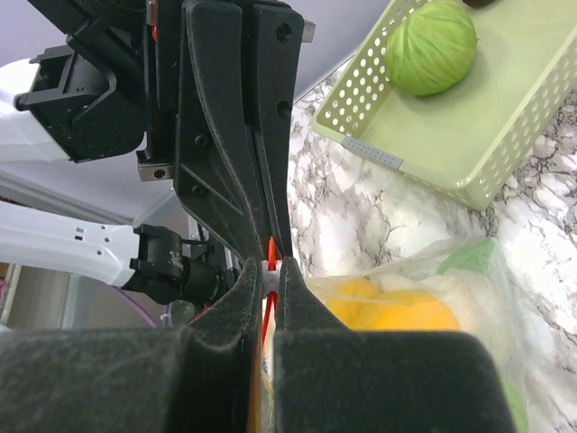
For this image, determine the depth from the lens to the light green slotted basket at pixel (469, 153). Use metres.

0.374 metres.

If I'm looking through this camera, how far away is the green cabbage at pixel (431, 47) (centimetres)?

36.0 centimetres.

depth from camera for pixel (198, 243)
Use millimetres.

583 millimetres.

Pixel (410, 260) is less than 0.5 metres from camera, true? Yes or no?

Yes.

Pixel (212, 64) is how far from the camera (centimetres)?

14.2 centimetres.

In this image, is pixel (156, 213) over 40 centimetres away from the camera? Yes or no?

Yes.

